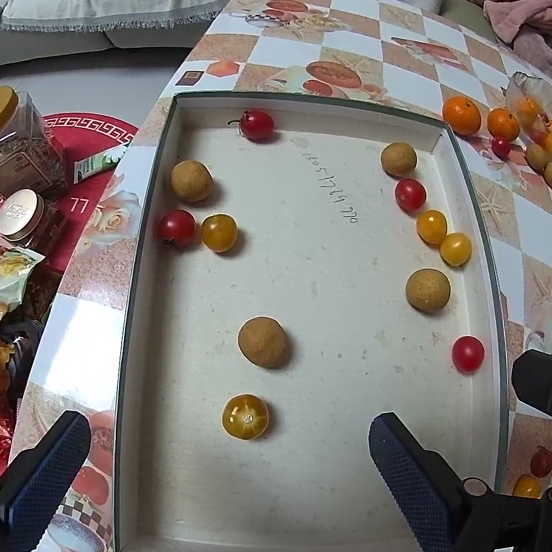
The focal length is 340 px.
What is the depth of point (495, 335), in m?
0.155
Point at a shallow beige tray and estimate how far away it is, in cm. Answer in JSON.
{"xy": [138, 248], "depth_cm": 17.1}
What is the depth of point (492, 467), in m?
0.137
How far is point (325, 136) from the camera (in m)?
0.224
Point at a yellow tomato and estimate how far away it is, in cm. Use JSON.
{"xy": [244, 416], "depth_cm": 15.8}
